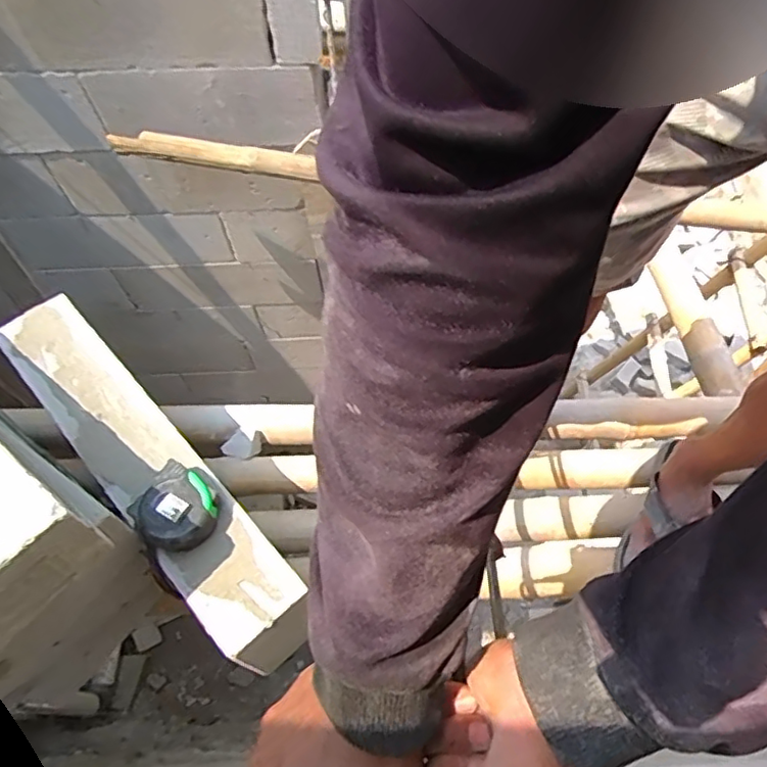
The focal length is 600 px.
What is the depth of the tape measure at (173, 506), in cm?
64.7
